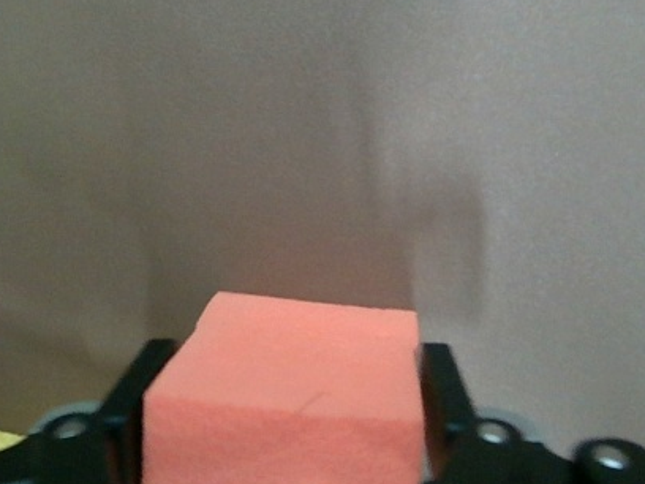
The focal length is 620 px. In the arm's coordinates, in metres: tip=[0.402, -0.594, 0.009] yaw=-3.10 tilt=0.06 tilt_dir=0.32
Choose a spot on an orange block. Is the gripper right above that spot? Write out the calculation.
Orange block: at (285, 419)
Where the gripper would land: (298, 390)
Error right in the image ≈ 0.004 m
Error up in the image ≈ 0.015 m, ignoring height (the point only appears below the landing spot because of the viewpoint)
Image right, in the arm's axes = (cos(yaw), sin(yaw)) = (cos(-3.10), sin(-3.10)) = (-0.999, -0.042)
Image up, in the arm's axes = (-sin(yaw), cos(yaw)) = (0.042, -0.999)
Move = error right · image right + error up · image up = 0.004 · (-0.999, -0.042) + 0.015 · (0.042, -0.999) = (-0.003, -0.015) m
Target = tip + move = (0.402, -0.594) + (-0.003, -0.015) = (0.399, -0.609) m
Distance to move = √((-0.003)² + (-0.015)²) = 0.015 m
Lined up (within 0.02 m)? 0.015 < 0.02, so yes
